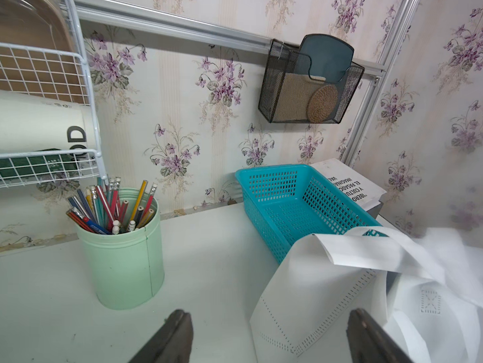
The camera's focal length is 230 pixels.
**Question:** What left-right shift would put the TCP in line with the pencil cup?
**Answer:** It comes to 206 mm to the left.

**Question:** What is the remaining forward travel for the fingers to reach the pencil cup?
**Answer:** Around 180 mm to go.

